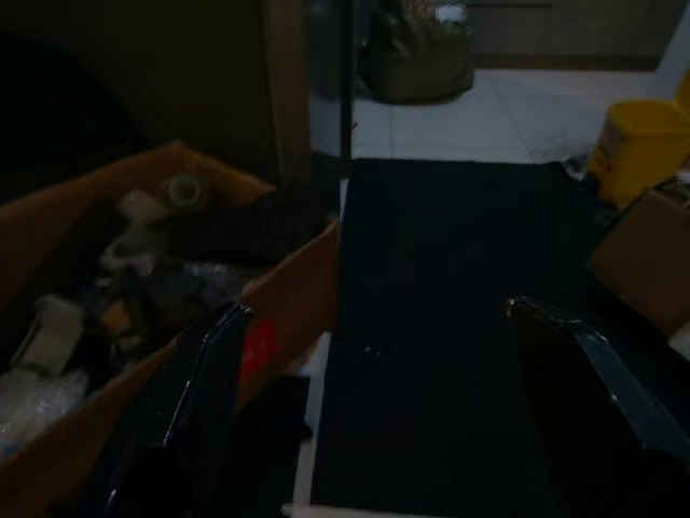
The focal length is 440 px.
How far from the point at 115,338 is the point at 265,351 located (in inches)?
6.38

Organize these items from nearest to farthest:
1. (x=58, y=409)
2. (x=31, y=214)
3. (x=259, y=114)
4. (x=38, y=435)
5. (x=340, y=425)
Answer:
(x=38, y=435) < (x=58, y=409) < (x=31, y=214) < (x=259, y=114) < (x=340, y=425)

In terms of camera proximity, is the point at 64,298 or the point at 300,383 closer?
the point at 64,298

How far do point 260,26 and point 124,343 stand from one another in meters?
0.469

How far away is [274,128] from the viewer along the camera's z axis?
748mm

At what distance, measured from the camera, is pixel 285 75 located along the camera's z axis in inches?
26.98

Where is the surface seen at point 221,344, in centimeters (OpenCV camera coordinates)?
(-2.6, 1.8, 9.0)

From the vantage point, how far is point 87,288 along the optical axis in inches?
19.55

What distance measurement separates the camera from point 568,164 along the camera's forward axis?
1598 millimetres

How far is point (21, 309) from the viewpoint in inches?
21.17

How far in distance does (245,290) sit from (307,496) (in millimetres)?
555

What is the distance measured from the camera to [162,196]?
0.592 m

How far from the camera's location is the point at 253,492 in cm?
83.1

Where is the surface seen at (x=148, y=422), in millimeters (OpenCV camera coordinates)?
(-31, 25, 68)

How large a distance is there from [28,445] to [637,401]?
1.348 ft

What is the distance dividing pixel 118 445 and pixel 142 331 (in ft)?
1.390

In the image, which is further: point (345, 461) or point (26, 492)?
point (345, 461)

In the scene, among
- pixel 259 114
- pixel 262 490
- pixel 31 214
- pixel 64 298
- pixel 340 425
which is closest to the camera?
pixel 64 298

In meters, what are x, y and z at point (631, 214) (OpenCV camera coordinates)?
(0.666, -0.101, 1.058)

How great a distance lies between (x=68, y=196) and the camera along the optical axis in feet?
1.937

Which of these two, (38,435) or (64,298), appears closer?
(38,435)

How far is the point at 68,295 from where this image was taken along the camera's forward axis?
493mm

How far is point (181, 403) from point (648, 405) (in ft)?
0.243
